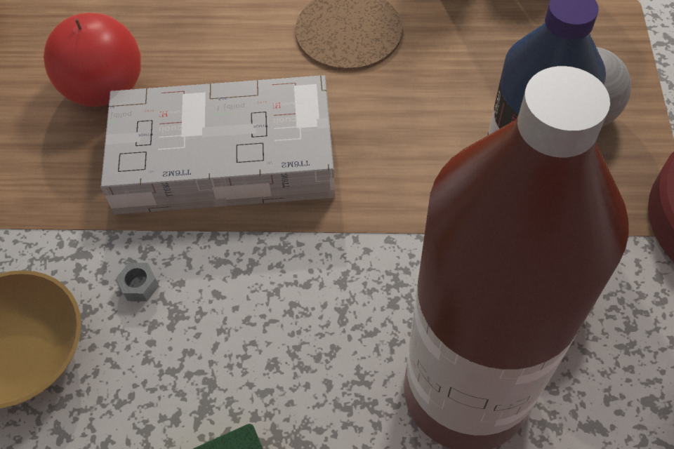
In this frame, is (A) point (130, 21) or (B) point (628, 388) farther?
(A) point (130, 21)

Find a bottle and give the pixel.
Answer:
(512, 263)

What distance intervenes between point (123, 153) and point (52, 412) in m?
0.199

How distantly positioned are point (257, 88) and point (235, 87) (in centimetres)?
1.8

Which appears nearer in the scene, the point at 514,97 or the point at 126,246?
the point at 514,97

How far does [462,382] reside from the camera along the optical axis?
1.386 feet

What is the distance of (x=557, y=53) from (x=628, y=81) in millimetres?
152

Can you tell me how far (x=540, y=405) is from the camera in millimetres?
540

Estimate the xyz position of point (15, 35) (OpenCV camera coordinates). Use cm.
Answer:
(-30.2, -17.7, 73.5)

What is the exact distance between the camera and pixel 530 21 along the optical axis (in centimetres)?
72.7

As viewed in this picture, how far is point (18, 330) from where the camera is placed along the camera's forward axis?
1.887 feet

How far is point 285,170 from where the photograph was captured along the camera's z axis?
597 millimetres

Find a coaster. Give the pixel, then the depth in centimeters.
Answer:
[348, 33], 72.0 centimeters

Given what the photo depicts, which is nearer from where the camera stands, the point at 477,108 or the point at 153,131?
the point at 153,131

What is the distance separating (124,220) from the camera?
626 millimetres

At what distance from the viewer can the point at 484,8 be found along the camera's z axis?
73.8 centimetres

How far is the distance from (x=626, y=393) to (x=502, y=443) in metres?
0.097

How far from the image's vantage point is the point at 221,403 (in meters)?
0.547

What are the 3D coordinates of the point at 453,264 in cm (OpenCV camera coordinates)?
(5.0, 1.7, 33.5)
